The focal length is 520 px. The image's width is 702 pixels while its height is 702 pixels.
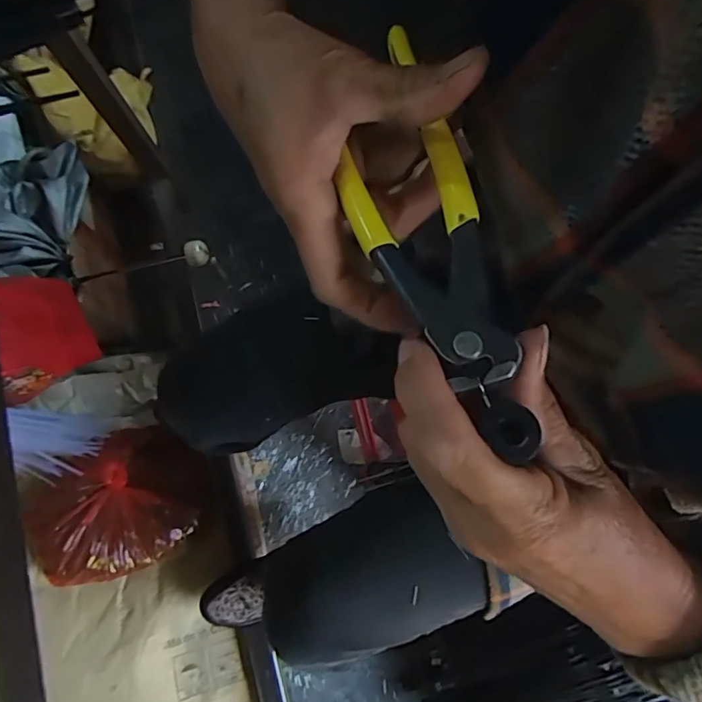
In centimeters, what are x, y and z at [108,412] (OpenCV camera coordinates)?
(-49.5, 12.5, 104.2)

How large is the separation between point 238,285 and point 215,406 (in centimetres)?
66.3

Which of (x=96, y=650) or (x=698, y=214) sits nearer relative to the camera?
(x=698, y=214)

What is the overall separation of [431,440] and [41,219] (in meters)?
0.931

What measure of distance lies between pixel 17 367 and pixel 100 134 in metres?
0.523

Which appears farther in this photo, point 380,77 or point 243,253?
point 243,253

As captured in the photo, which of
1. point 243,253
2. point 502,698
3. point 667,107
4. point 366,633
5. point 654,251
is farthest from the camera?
point 243,253

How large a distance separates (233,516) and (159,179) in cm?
67.3

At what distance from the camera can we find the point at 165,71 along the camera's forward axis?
997 millimetres

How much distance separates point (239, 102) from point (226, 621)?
0.803m

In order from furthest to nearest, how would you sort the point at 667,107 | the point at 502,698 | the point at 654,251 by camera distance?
the point at 502,698 > the point at 654,251 > the point at 667,107

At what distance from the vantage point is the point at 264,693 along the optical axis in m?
0.823

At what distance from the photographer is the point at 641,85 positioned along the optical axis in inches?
7.16

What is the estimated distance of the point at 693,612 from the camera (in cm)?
18.8

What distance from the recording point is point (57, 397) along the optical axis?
38.95 inches

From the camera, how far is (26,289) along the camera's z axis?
64.0cm

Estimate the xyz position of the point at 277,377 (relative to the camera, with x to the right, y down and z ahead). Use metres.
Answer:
(-0.069, 0.025, 0.482)

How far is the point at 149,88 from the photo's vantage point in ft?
3.294

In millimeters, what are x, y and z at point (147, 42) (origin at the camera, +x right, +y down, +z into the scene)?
(-377, -569, 933)

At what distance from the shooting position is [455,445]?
152 millimetres

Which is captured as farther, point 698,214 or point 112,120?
point 112,120

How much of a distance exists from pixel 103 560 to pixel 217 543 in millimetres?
183

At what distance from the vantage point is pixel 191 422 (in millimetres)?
483
